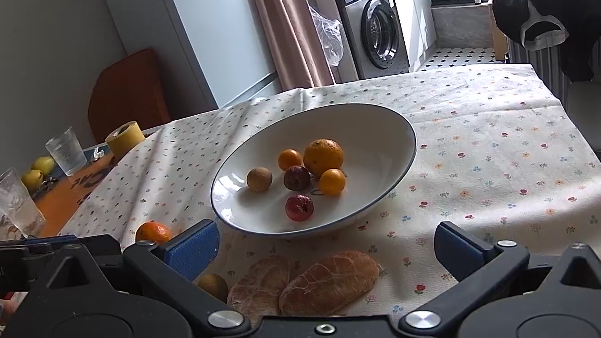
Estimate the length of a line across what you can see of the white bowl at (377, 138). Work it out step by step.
True size ≈ 19.9 cm
Opposite edges: (213, 207), (415, 137)
Apparent size = √((415 - 213)² + (207 - 137)²) = 214 px
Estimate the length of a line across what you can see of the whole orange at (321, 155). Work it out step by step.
True size ≈ 4.0 cm
Opposite edges: (304, 163), (341, 148)
Apparent size = √((341 - 304)² + (163 - 148)²) = 40 px
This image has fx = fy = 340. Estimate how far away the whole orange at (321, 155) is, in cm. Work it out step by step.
Depth = focal length · true size / apparent size = 340 · 4.0 / 40 = 34.0 cm
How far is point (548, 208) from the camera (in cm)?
21.5
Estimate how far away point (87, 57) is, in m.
1.157
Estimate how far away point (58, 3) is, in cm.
99.0
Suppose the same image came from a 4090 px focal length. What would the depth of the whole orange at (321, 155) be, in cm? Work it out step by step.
Depth = focal length · true size / apparent size = 4090 · 4.0 / 40 = 409.0 cm
